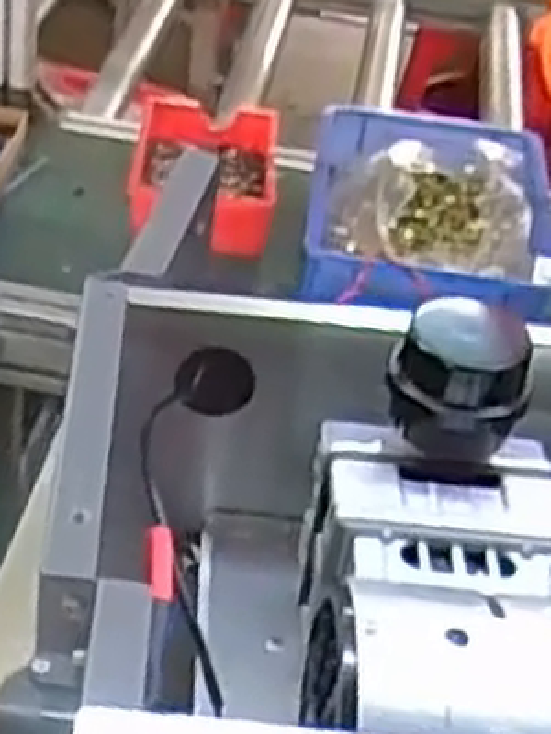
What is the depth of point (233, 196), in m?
1.31
